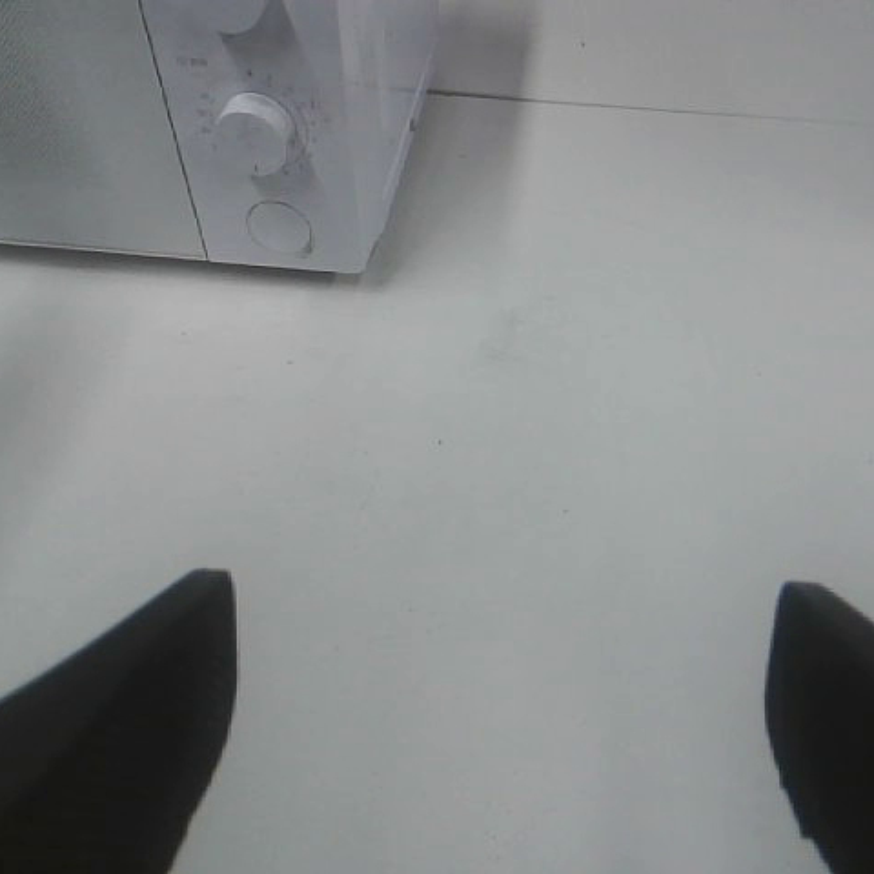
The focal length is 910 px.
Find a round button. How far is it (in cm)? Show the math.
Location: (281, 228)
Edges: (248, 227), (310, 227)
Size in the image = 310 - 248 = 62 px
Actual size ≈ 3.6 cm
Distance from the camera = focal length × actual size / size in the image = 910 × 3.6 / 62 = 52.8 cm
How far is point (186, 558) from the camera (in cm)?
41.9
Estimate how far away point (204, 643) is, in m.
0.10
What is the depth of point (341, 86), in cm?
44.5
